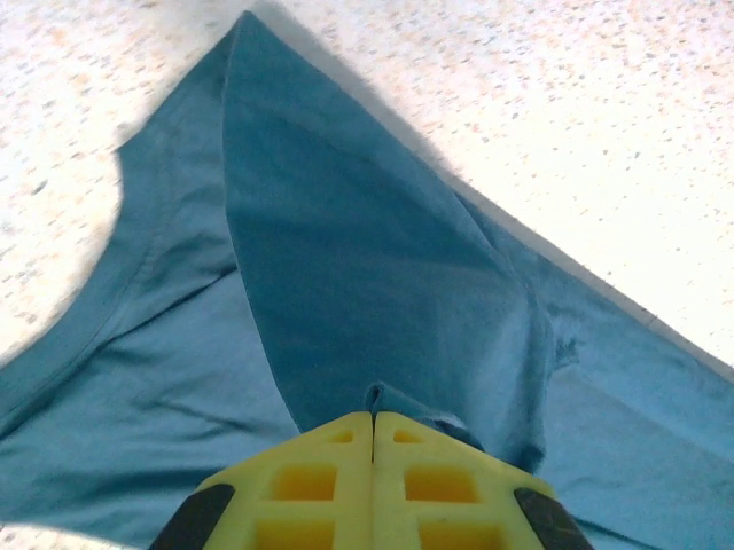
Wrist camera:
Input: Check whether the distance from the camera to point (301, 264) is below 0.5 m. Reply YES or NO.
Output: YES
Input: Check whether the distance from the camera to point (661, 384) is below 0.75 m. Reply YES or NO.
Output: YES
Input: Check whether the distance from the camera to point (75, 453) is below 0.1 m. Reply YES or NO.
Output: NO
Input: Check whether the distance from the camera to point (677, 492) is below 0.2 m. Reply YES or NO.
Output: NO
